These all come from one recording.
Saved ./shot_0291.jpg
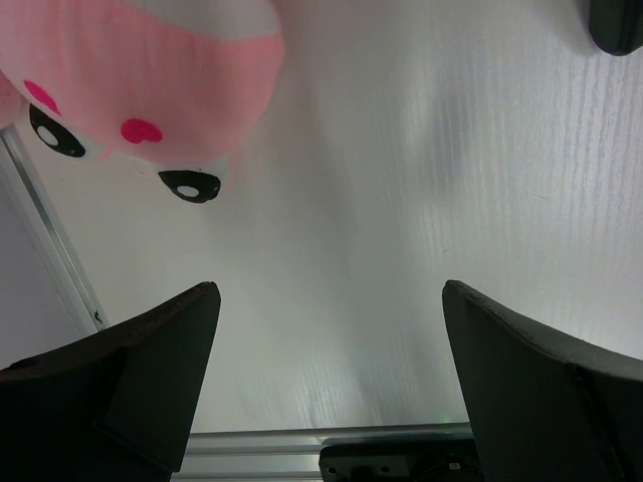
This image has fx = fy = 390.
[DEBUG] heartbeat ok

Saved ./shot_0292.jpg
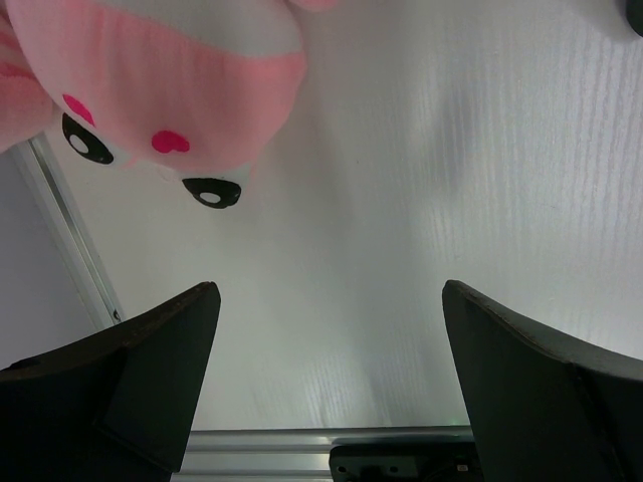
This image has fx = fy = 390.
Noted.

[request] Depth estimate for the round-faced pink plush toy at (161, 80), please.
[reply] 13.4 centimetres
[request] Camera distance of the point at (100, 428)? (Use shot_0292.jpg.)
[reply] 7.5 centimetres
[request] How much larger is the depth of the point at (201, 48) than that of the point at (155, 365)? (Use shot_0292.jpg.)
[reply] 3.2 centimetres
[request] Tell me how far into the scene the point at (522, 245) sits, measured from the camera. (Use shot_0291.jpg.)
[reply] 21.5 centimetres
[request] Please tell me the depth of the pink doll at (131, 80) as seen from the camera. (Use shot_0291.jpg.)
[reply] 13.0 centimetres
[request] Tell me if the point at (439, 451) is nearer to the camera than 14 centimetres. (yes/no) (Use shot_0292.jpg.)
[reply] No
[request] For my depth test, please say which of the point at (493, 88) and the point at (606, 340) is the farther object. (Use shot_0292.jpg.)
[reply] The point at (606, 340)
